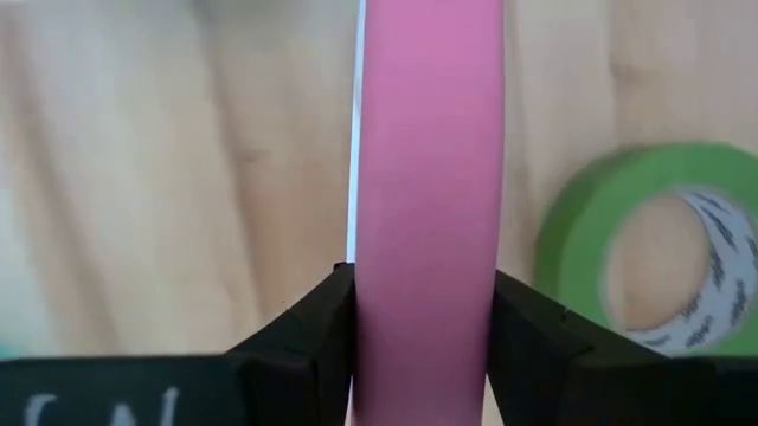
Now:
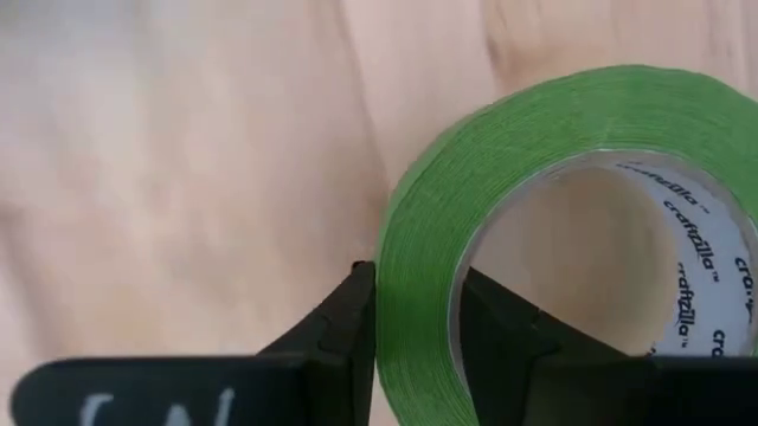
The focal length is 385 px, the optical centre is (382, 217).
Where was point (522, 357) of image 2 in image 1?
on the gripper
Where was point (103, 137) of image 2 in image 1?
[323, 100]
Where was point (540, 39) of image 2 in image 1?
[646, 62]
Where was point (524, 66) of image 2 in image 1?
[633, 80]
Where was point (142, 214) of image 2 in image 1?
[343, 163]
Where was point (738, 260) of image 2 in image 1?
out of view
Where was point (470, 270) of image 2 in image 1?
on the gripper
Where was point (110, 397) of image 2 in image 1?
on the gripper
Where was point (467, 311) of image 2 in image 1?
on the gripper
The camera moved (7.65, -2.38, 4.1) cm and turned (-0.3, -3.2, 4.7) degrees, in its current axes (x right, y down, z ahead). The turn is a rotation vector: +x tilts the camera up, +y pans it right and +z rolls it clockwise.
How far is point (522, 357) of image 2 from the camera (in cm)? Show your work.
Same point in image 1: it moves with the camera, so can't triangulate
Estimated depth ≈ 6.2 cm
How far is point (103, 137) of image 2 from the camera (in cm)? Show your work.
Same point in image 1: (323, 100)
Lens distortion: small
With the camera's turn undone = (323, 100) rotated by (0.3, 3.2, -4.7) degrees = (335, 103)
Parallax in x = 335 - 103 = 232 px
Pixels from centre = 335 - 382 = -47 px
Depth = (focal length · move right - pixels from centre · move ahead) / parallax = (385 · 7.65 - (-47) · 4.1) / 232 = (2945.25 - (-192.7)) / 232 = 3137.95 / 232 = 13.5 cm
